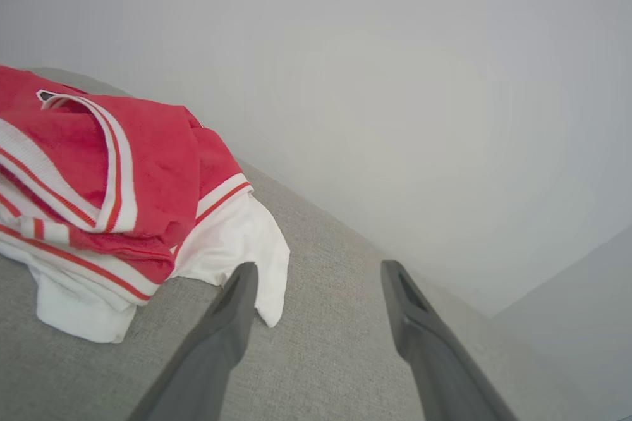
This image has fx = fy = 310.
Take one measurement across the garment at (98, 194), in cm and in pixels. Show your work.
Real size: about 14.8 cm
Edge pixels: (66, 331), (121, 97)
Size in the image = sqrt((121 - 66)^2 + (331 - 97)^2) = 240 px
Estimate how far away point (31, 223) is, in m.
0.14
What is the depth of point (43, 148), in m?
0.15
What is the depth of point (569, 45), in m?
0.47
